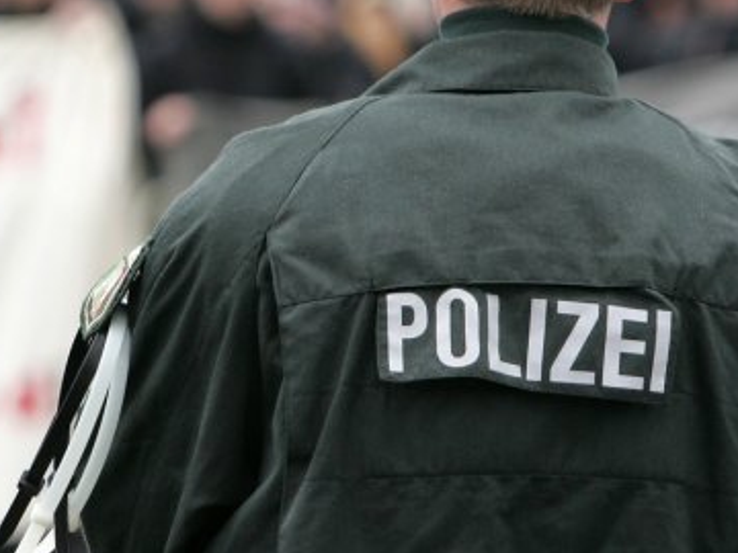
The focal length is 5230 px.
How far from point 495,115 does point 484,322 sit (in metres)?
0.26

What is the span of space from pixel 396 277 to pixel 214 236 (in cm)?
21

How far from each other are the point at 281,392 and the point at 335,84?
15.1 meters

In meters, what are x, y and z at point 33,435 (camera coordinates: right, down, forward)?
(-1.14, 0.54, 17.73)

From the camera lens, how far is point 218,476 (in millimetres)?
5044

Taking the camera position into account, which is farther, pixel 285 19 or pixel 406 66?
pixel 285 19

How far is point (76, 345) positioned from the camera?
5.28 m

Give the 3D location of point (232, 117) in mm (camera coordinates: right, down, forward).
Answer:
(-475, -554, 18247)

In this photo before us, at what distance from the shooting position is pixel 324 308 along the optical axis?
4925mm

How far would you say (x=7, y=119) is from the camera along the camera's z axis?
17.9m

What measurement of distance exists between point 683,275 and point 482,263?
19 cm

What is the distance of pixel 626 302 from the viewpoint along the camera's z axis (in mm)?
4920

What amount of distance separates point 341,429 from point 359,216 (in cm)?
21

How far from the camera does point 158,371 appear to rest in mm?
5132

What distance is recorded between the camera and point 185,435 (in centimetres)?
514

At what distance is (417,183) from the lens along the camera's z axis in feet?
16.3

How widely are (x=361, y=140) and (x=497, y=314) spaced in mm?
253

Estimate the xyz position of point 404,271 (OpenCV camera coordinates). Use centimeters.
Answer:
(3, 0, 493)

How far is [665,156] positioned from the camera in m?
5.06

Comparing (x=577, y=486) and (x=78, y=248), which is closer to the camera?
(x=577, y=486)

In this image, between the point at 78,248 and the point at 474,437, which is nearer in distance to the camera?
the point at 474,437
